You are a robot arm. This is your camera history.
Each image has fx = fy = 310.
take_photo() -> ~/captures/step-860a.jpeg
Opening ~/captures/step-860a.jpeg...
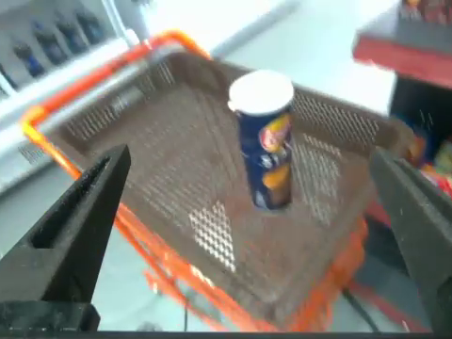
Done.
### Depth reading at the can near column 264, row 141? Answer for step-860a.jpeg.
363 mm.

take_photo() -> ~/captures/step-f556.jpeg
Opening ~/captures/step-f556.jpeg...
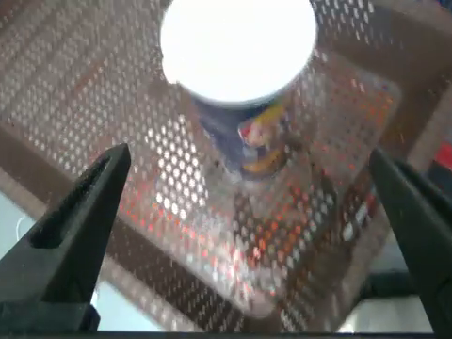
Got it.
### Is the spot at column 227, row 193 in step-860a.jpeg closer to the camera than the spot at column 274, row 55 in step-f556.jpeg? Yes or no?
No.

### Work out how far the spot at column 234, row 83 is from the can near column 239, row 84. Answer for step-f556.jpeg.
3 mm.

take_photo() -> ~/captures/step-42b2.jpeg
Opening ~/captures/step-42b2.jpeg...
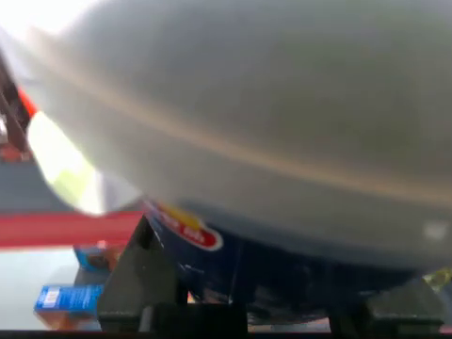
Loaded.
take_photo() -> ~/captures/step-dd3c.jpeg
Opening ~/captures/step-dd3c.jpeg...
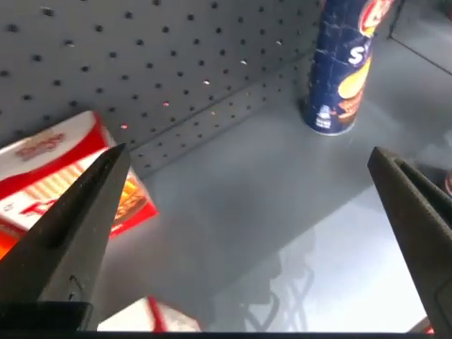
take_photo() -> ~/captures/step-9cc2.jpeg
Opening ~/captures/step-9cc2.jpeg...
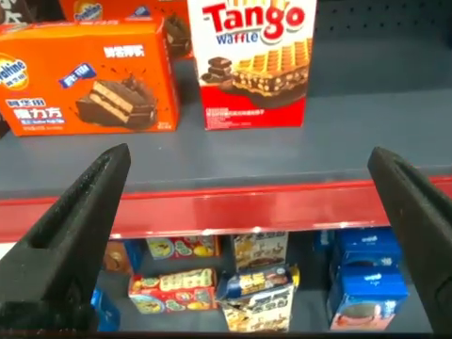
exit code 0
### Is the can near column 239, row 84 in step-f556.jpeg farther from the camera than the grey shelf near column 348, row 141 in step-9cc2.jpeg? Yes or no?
No.

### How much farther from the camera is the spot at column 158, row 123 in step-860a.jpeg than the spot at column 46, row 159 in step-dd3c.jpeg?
437 mm.

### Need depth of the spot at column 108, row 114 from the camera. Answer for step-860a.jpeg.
646 mm.

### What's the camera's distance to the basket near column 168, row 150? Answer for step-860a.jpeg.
621 mm.

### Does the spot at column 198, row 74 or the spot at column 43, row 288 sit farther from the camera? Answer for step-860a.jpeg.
The spot at column 198, row 74.

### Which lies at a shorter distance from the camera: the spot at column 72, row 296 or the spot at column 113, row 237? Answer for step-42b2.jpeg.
The spot at column 113, row 237.

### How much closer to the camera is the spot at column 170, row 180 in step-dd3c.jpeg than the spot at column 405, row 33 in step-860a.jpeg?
158 mm.

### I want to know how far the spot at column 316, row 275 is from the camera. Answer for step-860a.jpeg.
358 mm.

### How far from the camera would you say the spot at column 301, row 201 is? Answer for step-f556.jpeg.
325 mm.

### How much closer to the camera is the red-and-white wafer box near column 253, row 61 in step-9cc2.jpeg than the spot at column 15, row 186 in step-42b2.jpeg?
89 mm.

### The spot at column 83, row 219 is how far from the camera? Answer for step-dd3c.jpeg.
84 mm.

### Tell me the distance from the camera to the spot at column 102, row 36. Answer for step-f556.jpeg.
396 mm.

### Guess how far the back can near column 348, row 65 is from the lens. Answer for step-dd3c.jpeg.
289 mm.

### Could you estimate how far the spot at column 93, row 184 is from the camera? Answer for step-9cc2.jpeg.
98 mm.

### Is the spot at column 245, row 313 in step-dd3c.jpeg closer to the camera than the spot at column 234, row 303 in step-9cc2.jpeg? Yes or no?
Yes.

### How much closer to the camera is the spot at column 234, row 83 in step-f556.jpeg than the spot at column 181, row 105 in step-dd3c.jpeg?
192 mm.

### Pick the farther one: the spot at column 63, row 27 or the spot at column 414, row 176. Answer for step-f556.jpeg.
The spot at column 63, row 27.

